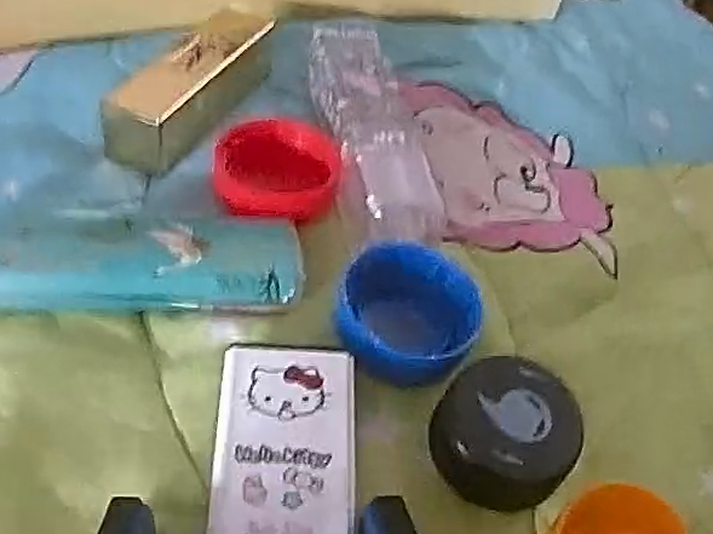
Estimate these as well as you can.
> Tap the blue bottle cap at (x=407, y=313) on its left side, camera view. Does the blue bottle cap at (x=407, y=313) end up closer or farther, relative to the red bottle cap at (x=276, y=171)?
farther
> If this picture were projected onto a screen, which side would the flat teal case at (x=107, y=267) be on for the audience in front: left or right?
left
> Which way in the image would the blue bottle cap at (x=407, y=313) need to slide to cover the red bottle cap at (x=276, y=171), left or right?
left
